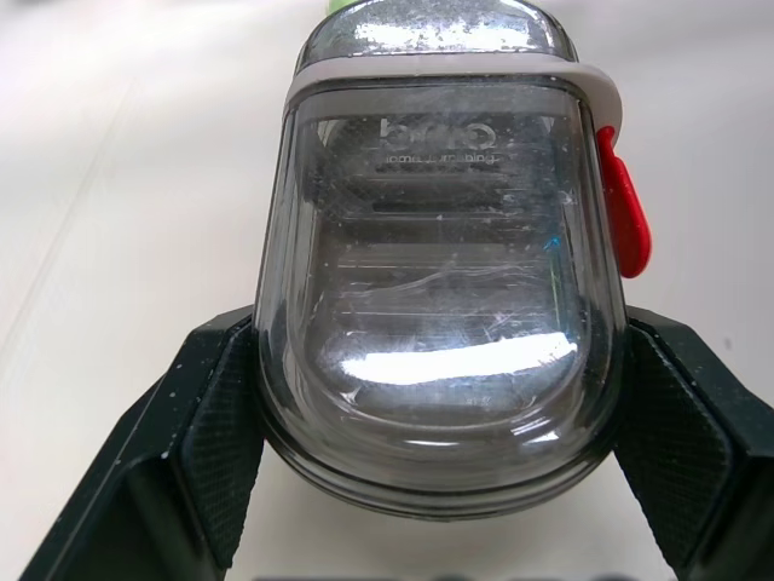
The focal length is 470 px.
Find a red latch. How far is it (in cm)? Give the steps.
Pixel: (633, 242)
Edge pixels: (610, 127), (639, 273)
Apparent span = √((639 − 610)² + (273 − 127)²) = 149 px
Real span ≈ 3.2 cm
Distance from the camera = focal length × real span ÷ apparent span = 470 × 3.2 ÷ 149 = 10.1 cm
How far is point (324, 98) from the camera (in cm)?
9.7
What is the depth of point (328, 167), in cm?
9.4
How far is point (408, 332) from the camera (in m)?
0.080
